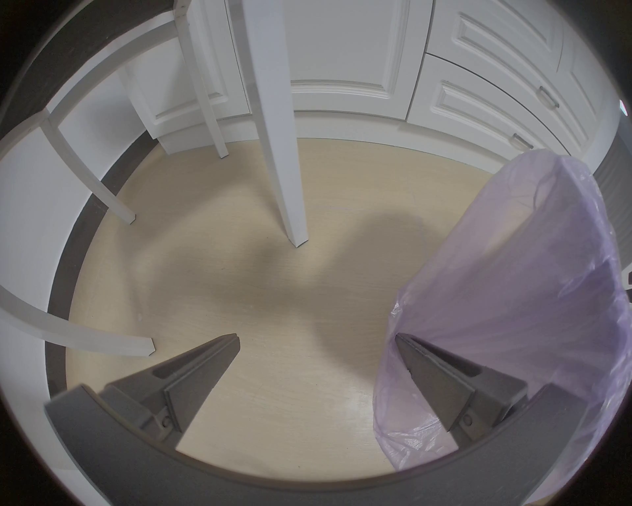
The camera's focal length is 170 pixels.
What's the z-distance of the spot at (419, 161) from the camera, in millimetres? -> 387 millimetres
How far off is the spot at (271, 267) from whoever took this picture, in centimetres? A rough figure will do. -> 26 centimetres
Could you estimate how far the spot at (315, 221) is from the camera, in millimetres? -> 300 millimetres
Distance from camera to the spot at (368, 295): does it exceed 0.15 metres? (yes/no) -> yes
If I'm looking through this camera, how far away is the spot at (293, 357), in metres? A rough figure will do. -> 0.21 metres
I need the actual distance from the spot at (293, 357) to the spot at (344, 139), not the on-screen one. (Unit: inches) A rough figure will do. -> 20 inches
